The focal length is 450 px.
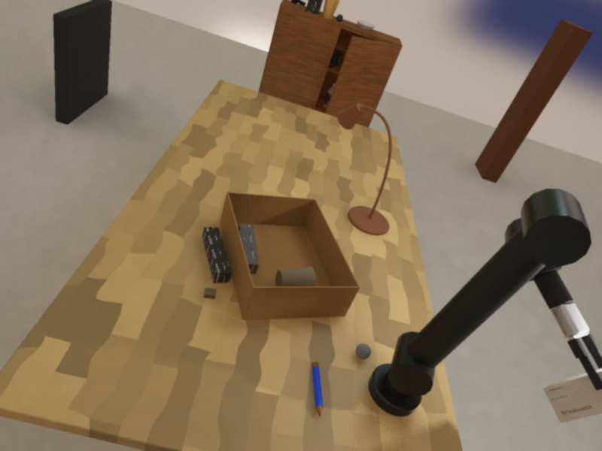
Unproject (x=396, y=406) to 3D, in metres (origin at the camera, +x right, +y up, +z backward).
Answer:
(0.221, -0.421, -1.053)

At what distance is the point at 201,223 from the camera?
4.667 ft

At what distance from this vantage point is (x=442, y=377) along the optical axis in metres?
1.211

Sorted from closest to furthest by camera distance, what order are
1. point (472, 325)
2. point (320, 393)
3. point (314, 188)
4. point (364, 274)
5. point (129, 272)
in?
1. point (472, 325)
2. point (320, 393)
3. point (129, 272)
4. point (364, 274)
5. point (314, 188)

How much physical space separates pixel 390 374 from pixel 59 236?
1703 mm

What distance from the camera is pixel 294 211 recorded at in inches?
59.41

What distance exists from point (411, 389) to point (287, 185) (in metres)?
0.954

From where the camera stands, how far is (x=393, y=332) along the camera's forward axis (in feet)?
4.238

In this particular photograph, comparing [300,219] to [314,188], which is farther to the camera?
[314,188]

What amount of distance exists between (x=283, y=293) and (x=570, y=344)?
0.633 meters

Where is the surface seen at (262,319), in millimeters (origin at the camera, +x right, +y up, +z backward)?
(-100, -247, -1187)

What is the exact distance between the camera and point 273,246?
1.432m

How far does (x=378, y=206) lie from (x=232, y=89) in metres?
1.058

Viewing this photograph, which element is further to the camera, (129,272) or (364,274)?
(364,274)

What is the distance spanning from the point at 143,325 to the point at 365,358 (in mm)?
556

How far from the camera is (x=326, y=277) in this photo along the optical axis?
1.390 m

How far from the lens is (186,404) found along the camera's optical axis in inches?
37.20

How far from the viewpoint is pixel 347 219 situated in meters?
1.692

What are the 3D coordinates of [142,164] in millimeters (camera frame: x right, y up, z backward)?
(-949, 363, -2714)

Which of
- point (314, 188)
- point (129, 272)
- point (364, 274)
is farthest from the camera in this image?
point (314, 188)

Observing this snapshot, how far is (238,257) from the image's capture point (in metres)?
1.232

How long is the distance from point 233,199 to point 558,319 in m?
0.921

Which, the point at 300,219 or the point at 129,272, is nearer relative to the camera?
the point at 129,272
